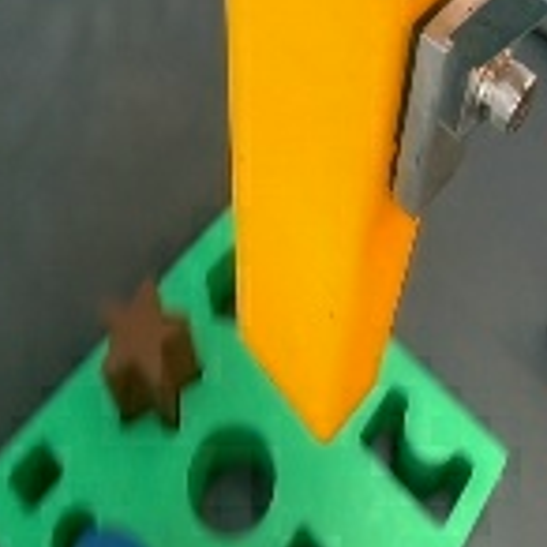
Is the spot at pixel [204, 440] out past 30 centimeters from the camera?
Yep
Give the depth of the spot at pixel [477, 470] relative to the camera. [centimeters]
35.3
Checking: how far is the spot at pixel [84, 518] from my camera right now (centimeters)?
36.3
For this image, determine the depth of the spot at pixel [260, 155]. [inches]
6.6
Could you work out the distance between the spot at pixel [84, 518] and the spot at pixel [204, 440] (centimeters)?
7.8
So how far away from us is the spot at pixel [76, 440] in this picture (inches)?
14.6
